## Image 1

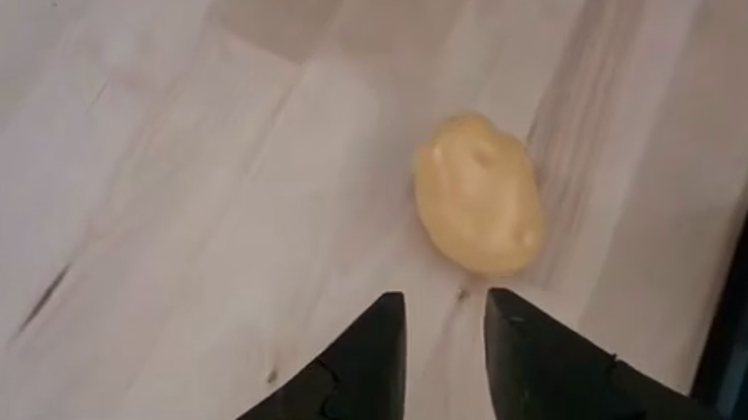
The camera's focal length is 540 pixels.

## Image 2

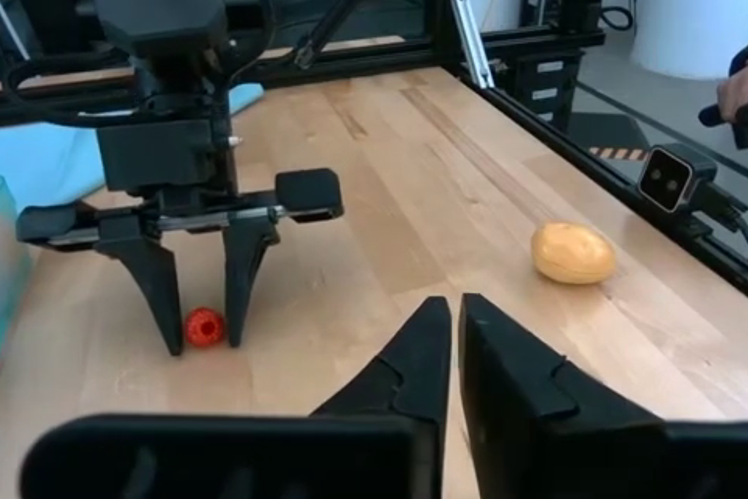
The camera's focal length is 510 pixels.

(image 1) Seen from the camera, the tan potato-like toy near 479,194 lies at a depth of 0.181 metres.
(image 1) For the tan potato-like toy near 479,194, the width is 0.042 metres.
